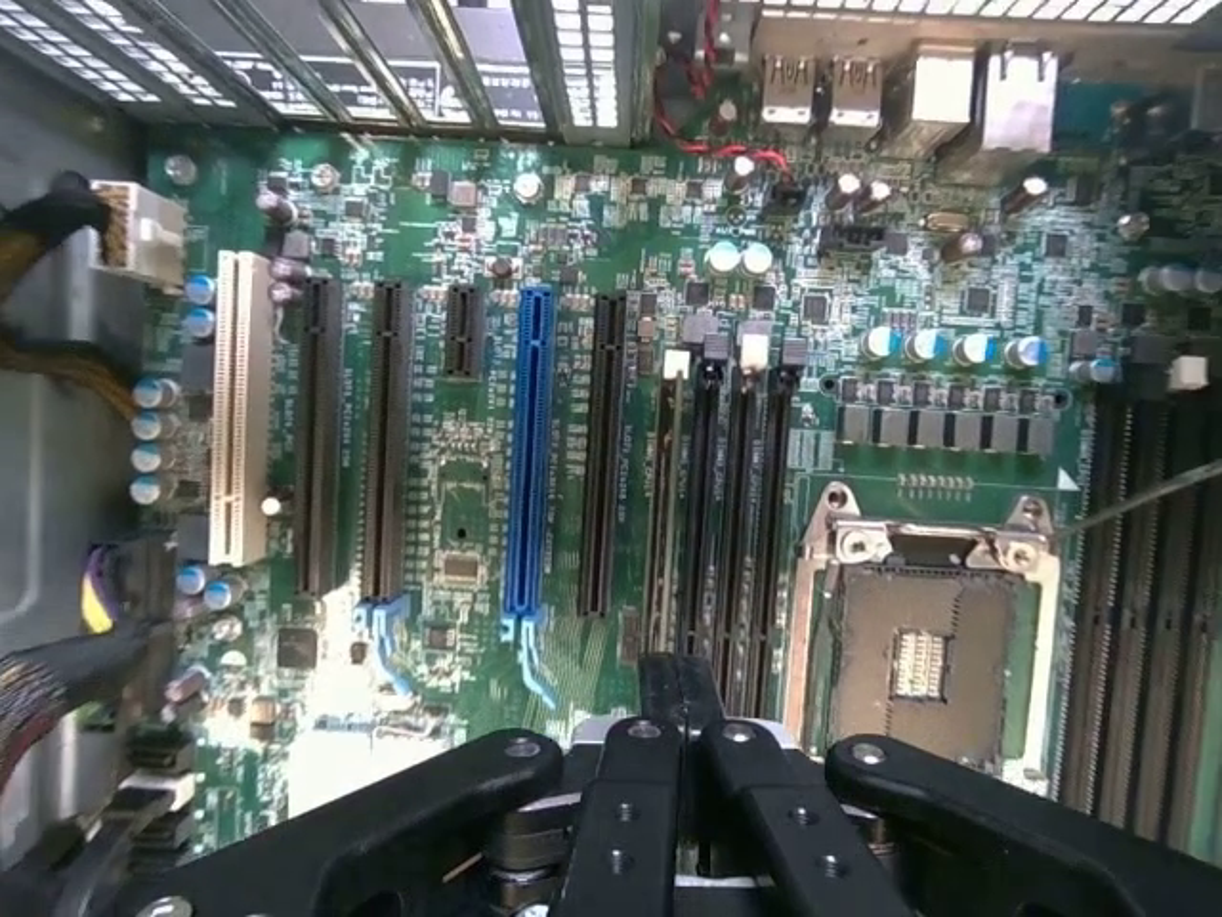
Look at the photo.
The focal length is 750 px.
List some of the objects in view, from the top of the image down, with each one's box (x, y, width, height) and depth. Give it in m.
1. green computer motherboard: [149, 88, 993, 764]; 0.212 m
2. beige PCI slot: [208, 250, 65, 315]; 0.203 m
3. blue capacitor: [183, 275, 33, 31]; 0.207 m
4. black PCIe slot: [292, 279, 52, 319]; 0.207 m
5. black PCIe slot: [359, 281, 55, 315]; 0.211 m
6. black RAM slot: [443, 285, 42, 95]; 0.208 m
7. blue PCIe slot: [502, 287, 52, 334]; 0.211 m
8. black PCIe slot: [577, 292, 49, 325]; 0.210 m
9. blue capacitor: [183, 306, 33, 36]; 0.206 m
10. black PCIe slot: [676, 359, 48, 296]; 0.206 m
11. black PCIe slot: [745, 367, 55, 349]; 0.204 m
12. black PCIe slot: [712, 369, 48, 347]; 0.215 m
13. black PCIe slot: [643, 376, 42, 277]; 0.216 m
14. black PCIe slot: [1165, 388, 57, 462]; 0.214 m
15. black PCIe slot: [1060, 390, 72, 424]; 0.217 m
16. black PCIe slot: [1130, 399, 73, 440]; 0.215 m
17. black PCIe slot: [1098, 401, 69, 426]; 0.213 m
18. blue capacitor: [130, 411, 51, 30]; 0.208 m
19. blue capacitor: [176, 564, 34, 32]; 0.211 m
20. blue capacitor: [202, 575, 44, 36]; 0.211 m

